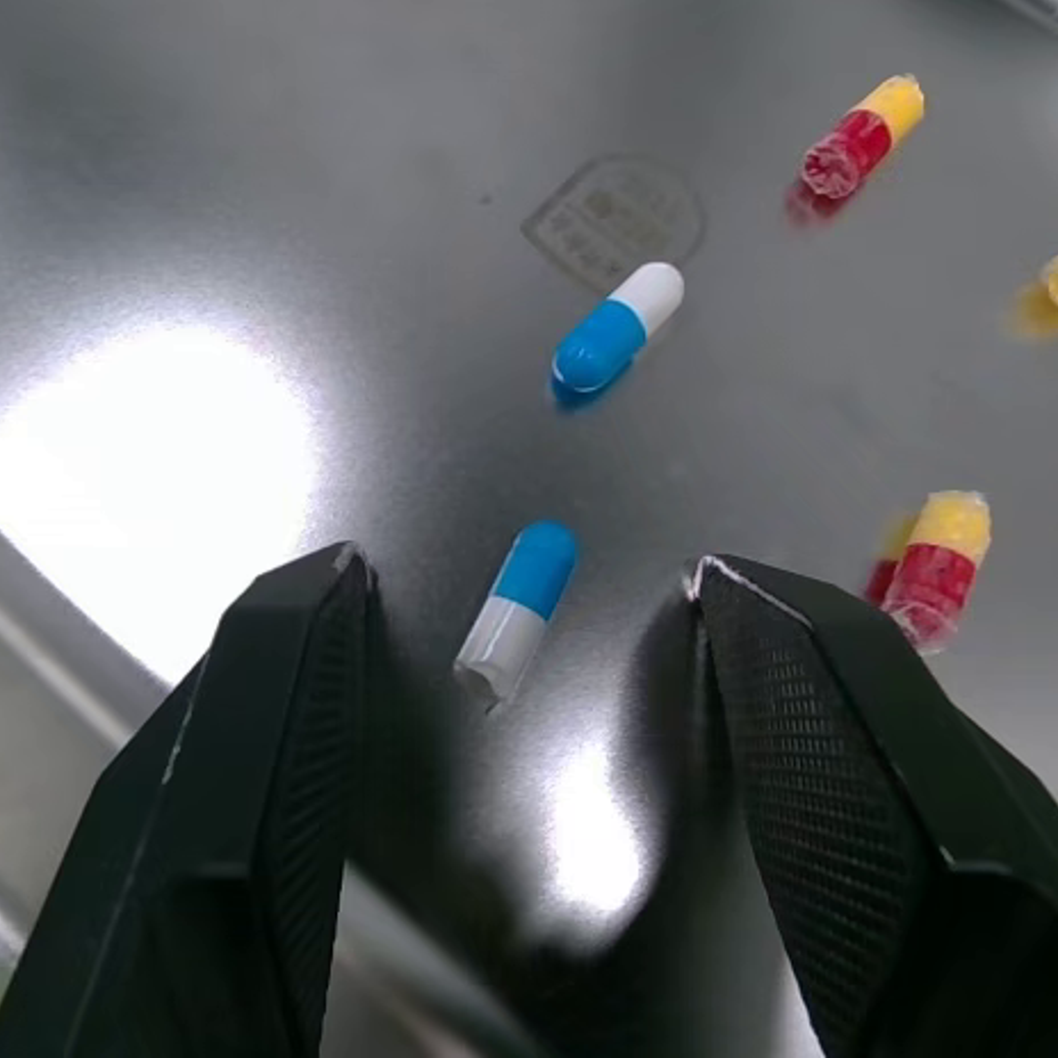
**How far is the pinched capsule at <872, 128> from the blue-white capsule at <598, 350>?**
Straight line: 5.2cm.

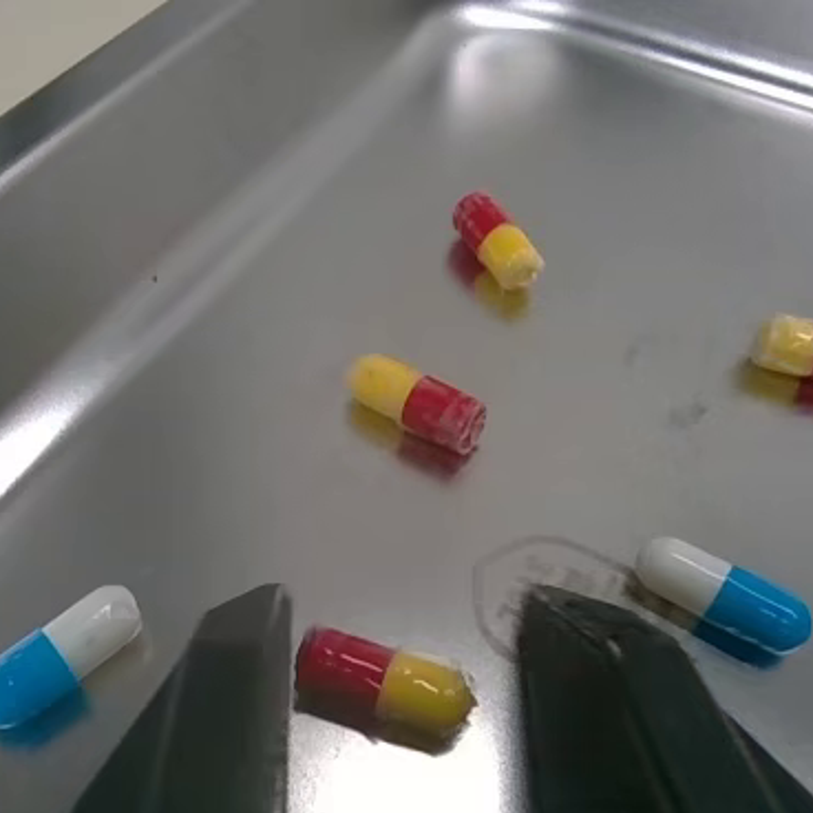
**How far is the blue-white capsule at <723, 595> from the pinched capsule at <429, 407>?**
Straight line: 4.4cm.

